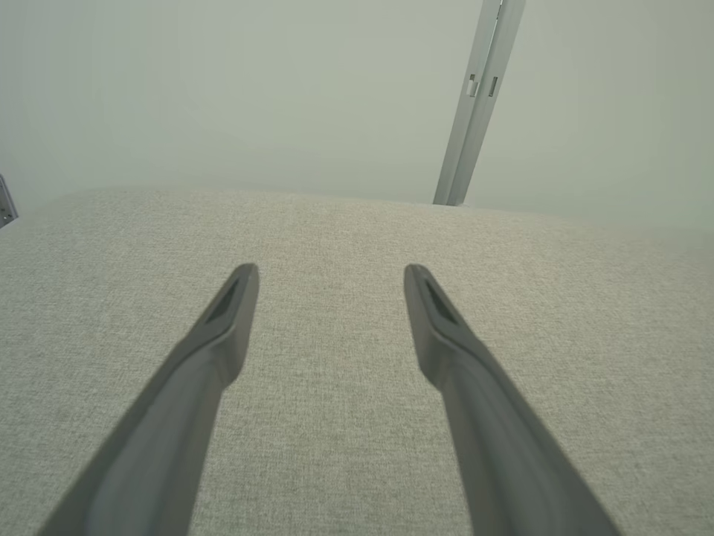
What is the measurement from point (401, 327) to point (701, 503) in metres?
0.181

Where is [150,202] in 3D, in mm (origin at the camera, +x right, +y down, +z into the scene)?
(-222, -70, 371)

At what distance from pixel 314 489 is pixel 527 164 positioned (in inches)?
29.90

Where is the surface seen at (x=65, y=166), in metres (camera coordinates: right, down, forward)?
(-0.563, -0.196, 0.638)

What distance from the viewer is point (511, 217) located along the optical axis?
18.15 inches

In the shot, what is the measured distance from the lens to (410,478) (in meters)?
0.186

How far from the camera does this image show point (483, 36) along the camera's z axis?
0.620 metres

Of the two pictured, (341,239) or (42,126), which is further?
(42,126)

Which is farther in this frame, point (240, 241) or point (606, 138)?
point (606, 138)

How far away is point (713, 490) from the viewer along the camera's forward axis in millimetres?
204

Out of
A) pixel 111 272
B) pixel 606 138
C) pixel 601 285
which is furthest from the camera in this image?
pixel 606 138

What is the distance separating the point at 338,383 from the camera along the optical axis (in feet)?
0.722

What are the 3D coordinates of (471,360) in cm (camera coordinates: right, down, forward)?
(2.5, 2.0, 8.2)

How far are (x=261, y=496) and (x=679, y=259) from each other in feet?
1.592

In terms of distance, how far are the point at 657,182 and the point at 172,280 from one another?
964 millimetres

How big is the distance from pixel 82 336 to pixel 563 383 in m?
0.310

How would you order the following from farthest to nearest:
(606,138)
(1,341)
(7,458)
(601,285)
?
(606,138), (601,285), (1,341), (7,458)

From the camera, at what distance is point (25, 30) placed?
19.74 inches

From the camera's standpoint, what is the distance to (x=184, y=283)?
26.9 cm

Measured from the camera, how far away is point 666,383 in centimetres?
25.9

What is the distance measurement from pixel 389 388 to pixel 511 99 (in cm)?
65.3

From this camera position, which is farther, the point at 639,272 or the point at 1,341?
the point at 639,272

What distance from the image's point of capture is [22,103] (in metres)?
0.562
